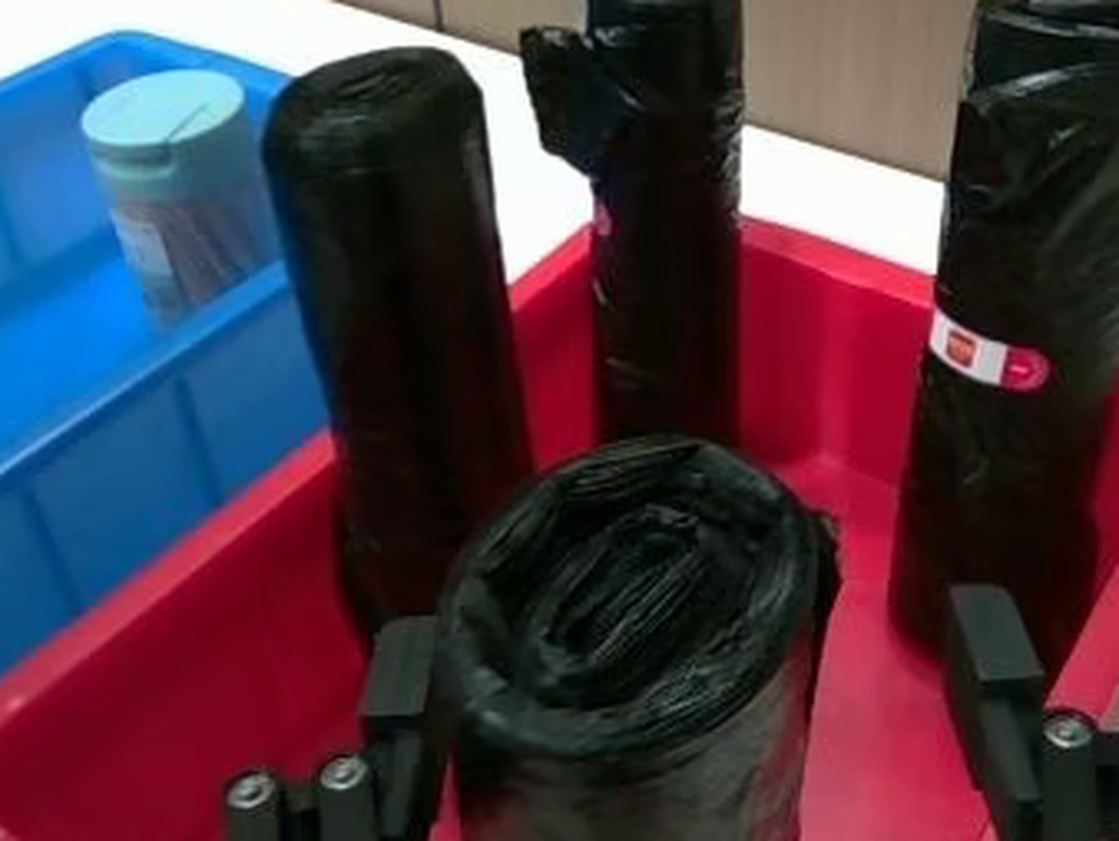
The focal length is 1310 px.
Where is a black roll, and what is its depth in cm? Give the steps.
Location: (630, 630)
Opposite edges: (448, 712), (818, 656)
Size in the image = sqrt((818 - 448)^2 + (712 - 656)^2) = 374 px
True size: about 4.3 cm
Distance from the camera = focal length * true size / size in the image = 1310 * 4.3 / 374 = 15.1 cm
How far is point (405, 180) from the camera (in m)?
0.233
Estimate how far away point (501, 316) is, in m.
0.265
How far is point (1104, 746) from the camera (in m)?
0.139
